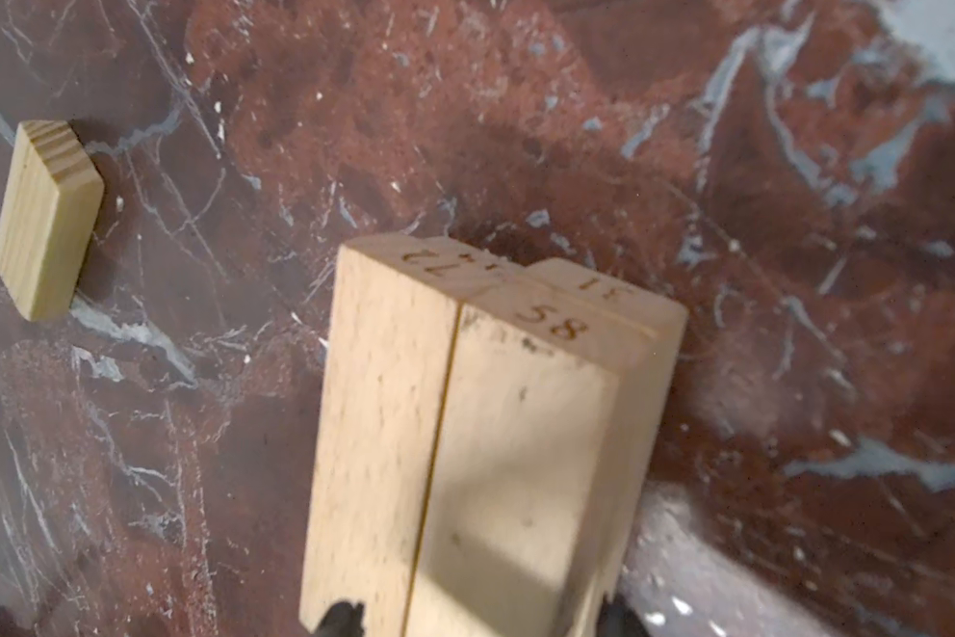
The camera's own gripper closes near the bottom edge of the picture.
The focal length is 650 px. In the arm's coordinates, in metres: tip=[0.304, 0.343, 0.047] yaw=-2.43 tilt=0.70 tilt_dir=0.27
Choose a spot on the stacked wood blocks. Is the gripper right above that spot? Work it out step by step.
Stacked wood blocks: pixel (473, 461)
Spot straight below the gripper: (486, 609)
Offset right in the picture ≈ -0.002 m
Offset up in the picture ≈ 0.022 m
Picture right, in the arm's axes = (cos(yaw), sin(yaw)) = (cos(-2.43), sin(-2.43)) = (-0.757, -0.653)
Picture up, in the arm's axes = (-sin(yaw), cos(yaw)) = (0.653, -0.757)
Move = offset right × picture right + offset up × picture up = -0.002 × (-0.757, -0.653) + 0.022 × (0.653, -0.757) = (0.016, -0.015) m
Goal = tip + move = (0.304, 0.343) + (0.016, -0.015) = (0.320, 0.328) m
Length of the move = √(0.016² + (-0.015)²) = 0.022 m
Lined up (within 0.02 m)? 0.022 ≥ 0.02, so no
